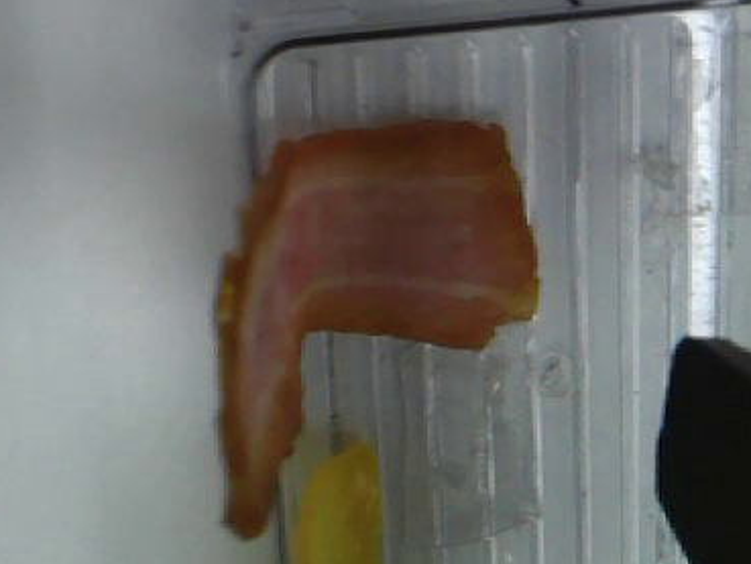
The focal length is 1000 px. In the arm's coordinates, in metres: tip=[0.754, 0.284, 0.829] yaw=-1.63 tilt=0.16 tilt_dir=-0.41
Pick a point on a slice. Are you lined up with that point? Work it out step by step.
Slice: at (379, 231)
Spot straight below the gripper: (232, 203)
Offset right in the image: about 0.031 m
Offset up in the image: about -0.004 m
Image right, in the arm's axes = (cos(yaw), sin(yaw)) = (cos(-1.63), sin(-1.63)) = (-0.059, -0.998)
Image up, in the arm's axes = (-sin(yaw), cos(yaw)) = (0.998, -0.059)
Move = offset right * image right + offset up * image up = 0.031 * (-0.059, -0.998) + (-0.004) * (0.998, -0.059) = (-0.006, -0.031) m
Target = tip + move = (0.754, 0.284) + (-0.006, -0.031) = (0.748, 0.253) m
Distance to move = sqrt((-0.006)^2 + (-0.031)^2) = 0.032 m
Lined up (within 0.02 m)? 0.032 >= 0.02, so no
